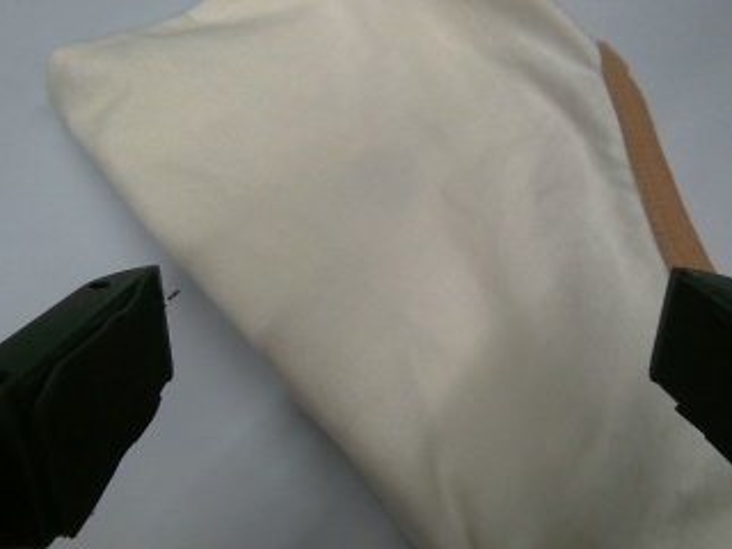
Prompt: What depth would a depth sensor at the camera report for the spot at pixel [115, 53] (cm)? Roughly is fine. Say it as you would aloud.
Response: seventeen centimetres

Prompt: What's the range from the camera to the spot at pixel [396, 463] (cm)? Roughly is fine. Say it as you would aloud.
Response: thirteen centimetres

Prompt: Along the viewing direction, how far away is the spot at pixel [163, 106] (cm)? Roughly is fine. Say it as you would aloud.
Response: seventeen centimetres

Prompt: Please determine whether the spot at pixel [403, 90] is closer to the camera than the spot at pixel [257, 351]. Answer yes or no.
Response: no

